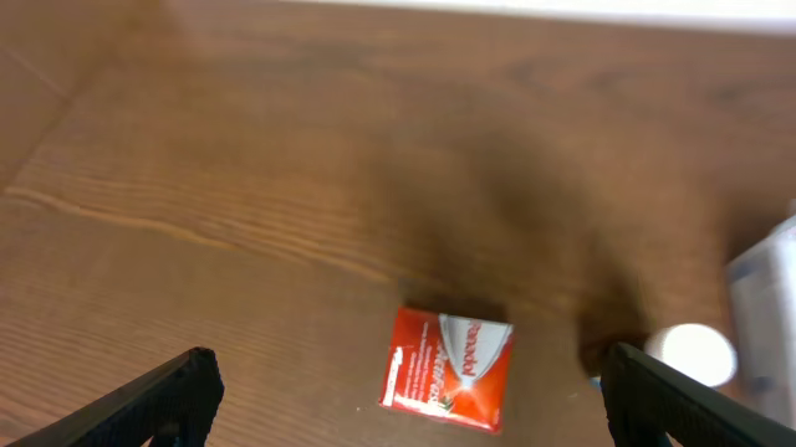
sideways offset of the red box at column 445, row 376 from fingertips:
Right 3.1 centimeters
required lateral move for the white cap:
Right
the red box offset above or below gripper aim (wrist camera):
Down 14.4 centimeters
